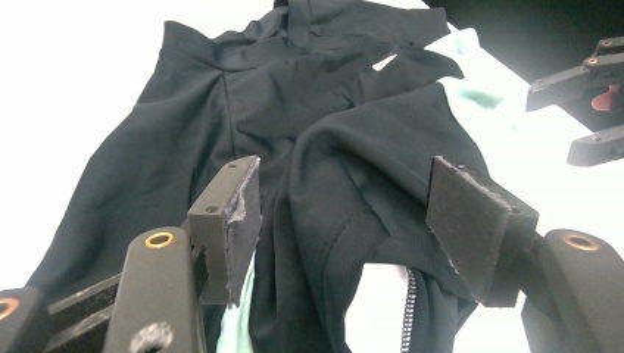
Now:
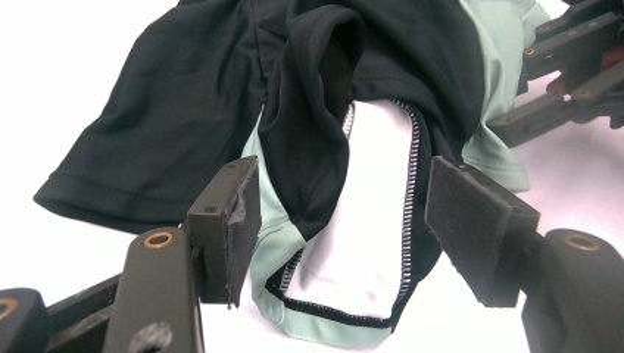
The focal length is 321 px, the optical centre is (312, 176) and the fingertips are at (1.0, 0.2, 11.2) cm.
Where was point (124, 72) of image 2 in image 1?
[73, 202]
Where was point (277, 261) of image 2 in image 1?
out of view
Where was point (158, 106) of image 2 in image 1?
[115, 242]
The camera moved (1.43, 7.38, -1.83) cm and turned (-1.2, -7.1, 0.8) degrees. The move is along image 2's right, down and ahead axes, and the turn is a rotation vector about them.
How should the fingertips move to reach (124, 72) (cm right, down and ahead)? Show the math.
Same point in image 1: (73, 202)
Lens distortion: small
With the camera's turn undone = (73, 202) rotated by (1.2, 7.1, -0.8) degrees = (130, 196)
Shift in y = 196 - 72 = 124 px
Pixels from centre = 196 - 176 = 20 px
Depth = (focal length * move down - pixels from centre * move ahead) / shift = (321 * 7.38 - 20 * (-1.83)) / 124 = (2368.98 - (-36.6)) / 124 = 2405.58 / 124 = 19.4 cm
Right of the camera ≈ -11.5 cm
Down from the camera ≈ -6.4 cm
Offset = (right, down, depth) - fingertips = (-11.5, -6.4, 19.4) - (1.0, 0.2, 11.2) = (-12.5, -6.6, 8.2) cm
Between the fingers? no
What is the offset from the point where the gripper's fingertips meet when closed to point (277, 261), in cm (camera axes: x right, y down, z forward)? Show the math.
Same point in image 1: out of view, so can't triangulate
Depth by eye ≈ 14.6 cm
Right of the camera = (x - centre x) * depth / focal length = (277 - 312) * 14.6 / 321 = -1.6 cm
Down from the camera = (y - centre y) * depth / focal length = (261 - 176) * 14.6 / 321 = 3.9 cm
Offset = (right, down, depth) - fingertips = (-1.6, 3.9, 14.6) - (1.0, 0.2, 11.2) = (-2.6, 3.7, 3.4) cm
Between the fingers? no
